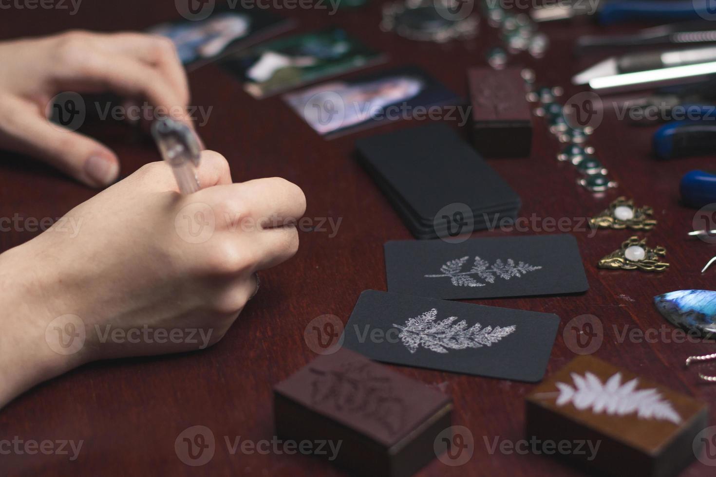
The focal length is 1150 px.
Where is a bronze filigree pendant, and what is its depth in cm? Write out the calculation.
Position in the image: (635, 257)
Opposite edges: (599, 260), (666, 254)
Size in the image = √((666 − 599)² + (260 − 254)²) = 67 px
Real size ≈ 3.1 cm
Distance from the camera = focal length × real size / size in the image = 1150 × 3.1 / 67 = 53.2 cm
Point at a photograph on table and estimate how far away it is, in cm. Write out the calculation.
Position in the image: (369, 100)
Opposite edges: (295, 110), (454, 93)
Size in the image = √((454 − 295)² + (110 − 93)²) = 160 px
Real size ≈ 9.5 cm
Distance from the camera = focal length × real size / size in the image = 1150 × 9.5 / 160 = 68.3 cm
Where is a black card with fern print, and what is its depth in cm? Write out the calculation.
Position in the image: (452, 335)
Opposite edges: (347, 324), (551, 347)
Size in the image = √((551 − 347)² + (347 − 324)²) = 205 px
Real size ≈ 8.8 cm
Distance from the camera = focal length × real size / size in the image = 1150 × 8.8 / 205 = 49.4 cm
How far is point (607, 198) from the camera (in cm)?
58.0
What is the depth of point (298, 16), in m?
0.802
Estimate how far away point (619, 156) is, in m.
0.614
